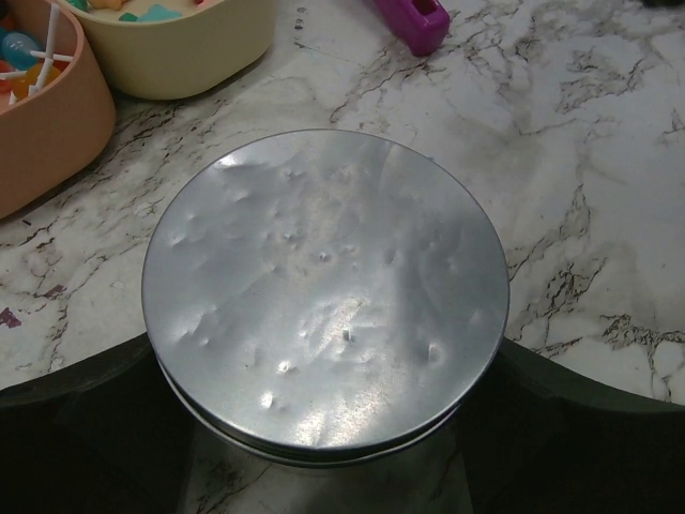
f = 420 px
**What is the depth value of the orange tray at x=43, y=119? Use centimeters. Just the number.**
14.7

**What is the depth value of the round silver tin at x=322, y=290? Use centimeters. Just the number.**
8.9

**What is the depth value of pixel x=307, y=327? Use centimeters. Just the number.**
8.5

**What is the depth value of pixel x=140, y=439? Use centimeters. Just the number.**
9.4

